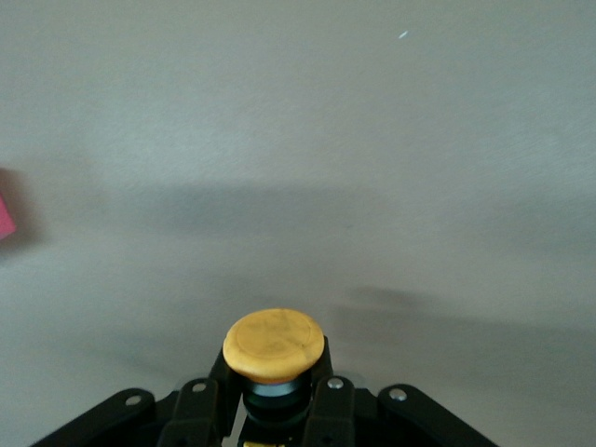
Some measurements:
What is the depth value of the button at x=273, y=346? 0.138 m
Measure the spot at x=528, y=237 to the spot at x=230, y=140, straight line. 0.181 m
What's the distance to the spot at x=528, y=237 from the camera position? 0.193 m
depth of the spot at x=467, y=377 0.211 m
